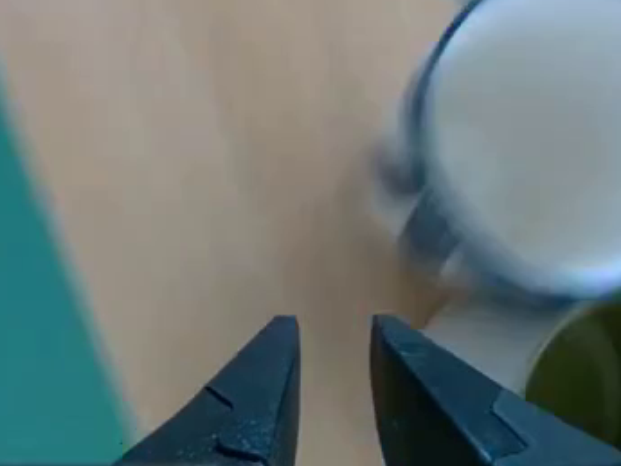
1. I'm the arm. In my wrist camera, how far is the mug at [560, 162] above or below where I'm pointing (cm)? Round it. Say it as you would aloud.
Up: two centimetres
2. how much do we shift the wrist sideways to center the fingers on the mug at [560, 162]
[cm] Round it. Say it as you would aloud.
Right: six centimetres
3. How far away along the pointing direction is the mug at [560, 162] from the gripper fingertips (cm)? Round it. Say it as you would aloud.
Six centimetres
